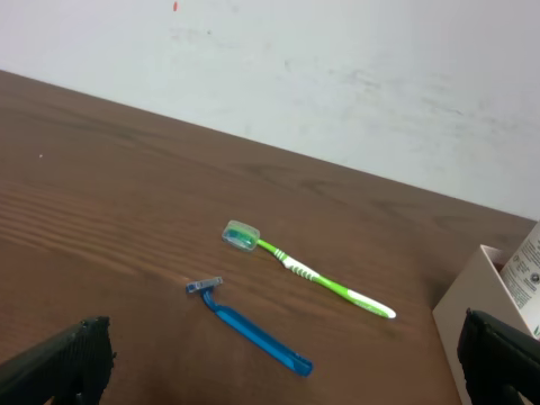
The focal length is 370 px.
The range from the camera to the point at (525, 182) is 23.9 in.
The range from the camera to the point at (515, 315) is 9.8 in.
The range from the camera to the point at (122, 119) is 21.7 in.
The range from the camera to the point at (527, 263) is 10.3 in.
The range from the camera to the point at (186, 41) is 21.3 in.
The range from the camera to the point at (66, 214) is 13.9 in.
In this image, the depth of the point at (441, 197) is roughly 24.4 in.
